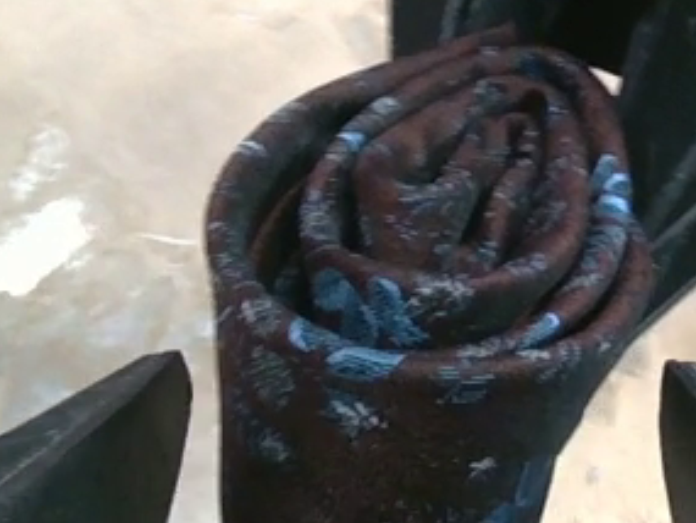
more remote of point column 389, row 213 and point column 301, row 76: Point column 301, row 76
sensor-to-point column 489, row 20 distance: 15.2 cm
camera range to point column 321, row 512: 10.2 cm
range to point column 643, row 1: 16.2 cm
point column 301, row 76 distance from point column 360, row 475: 34.0 cm
